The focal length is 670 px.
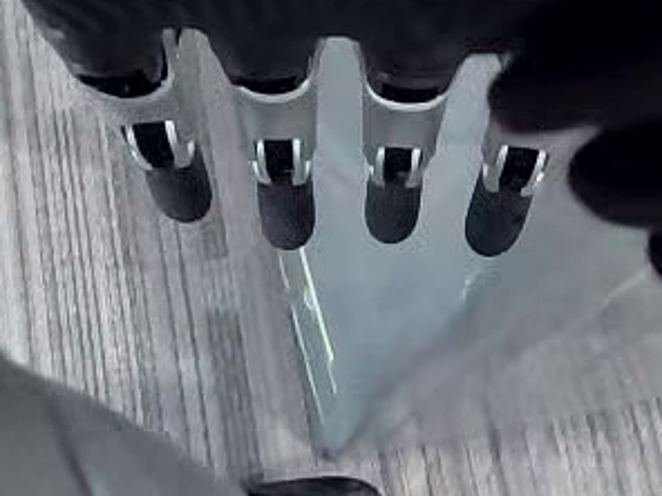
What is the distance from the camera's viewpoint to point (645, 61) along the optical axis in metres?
0.064

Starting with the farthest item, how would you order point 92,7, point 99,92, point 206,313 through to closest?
point 206,313
point 99,92
point 92,7

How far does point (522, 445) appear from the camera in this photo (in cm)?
54.8

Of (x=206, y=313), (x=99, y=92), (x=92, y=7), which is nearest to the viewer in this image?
(x=92, y=7)

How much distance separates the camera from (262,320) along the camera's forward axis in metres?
0.583

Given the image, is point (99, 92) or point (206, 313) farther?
point (206, 313)

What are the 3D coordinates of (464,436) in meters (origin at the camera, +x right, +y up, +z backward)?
(0.112, -0.160, -0.549)

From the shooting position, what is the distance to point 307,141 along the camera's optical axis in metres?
0.161

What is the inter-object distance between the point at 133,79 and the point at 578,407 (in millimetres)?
525

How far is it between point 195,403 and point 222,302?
88 mm

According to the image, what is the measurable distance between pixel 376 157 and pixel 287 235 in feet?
0.171

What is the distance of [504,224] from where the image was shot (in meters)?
0.164

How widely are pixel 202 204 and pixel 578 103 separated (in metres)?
0.119

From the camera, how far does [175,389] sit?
0.560 m

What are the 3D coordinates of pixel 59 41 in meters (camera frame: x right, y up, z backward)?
(-0.039, 0.030, -0.111)

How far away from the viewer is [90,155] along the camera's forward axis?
0.637m

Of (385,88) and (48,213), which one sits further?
(48,213)

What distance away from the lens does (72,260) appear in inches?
23.60

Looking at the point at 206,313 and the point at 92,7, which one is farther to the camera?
the point at 206,313

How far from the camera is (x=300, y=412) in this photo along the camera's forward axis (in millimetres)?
556

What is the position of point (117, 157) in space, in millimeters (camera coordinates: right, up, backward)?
(-184, 75, -635)

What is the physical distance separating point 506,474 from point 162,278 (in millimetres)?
336

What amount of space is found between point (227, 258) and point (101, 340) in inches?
4.79
